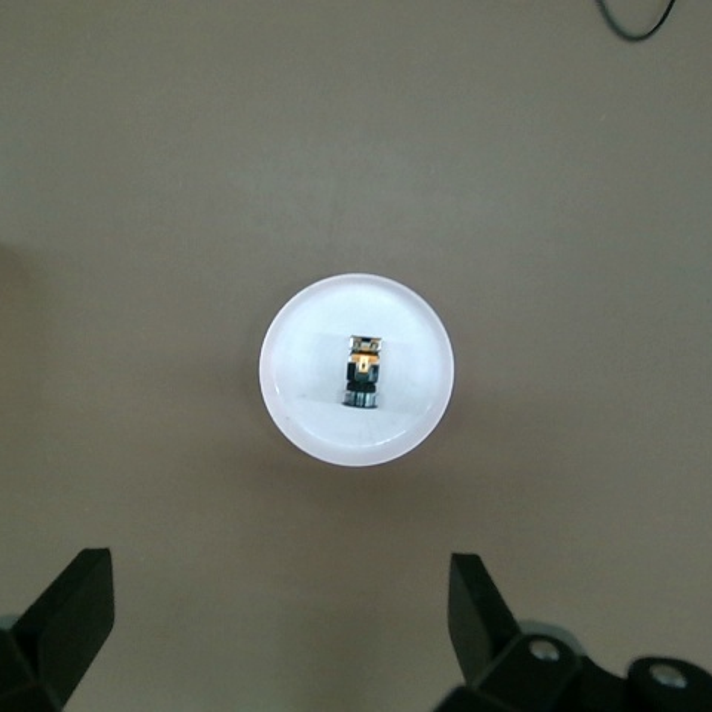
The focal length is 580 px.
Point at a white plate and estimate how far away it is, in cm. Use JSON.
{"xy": [306, 352], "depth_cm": 55.8}
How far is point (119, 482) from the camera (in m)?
0.598
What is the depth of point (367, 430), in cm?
56.3
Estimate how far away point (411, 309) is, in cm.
54.6
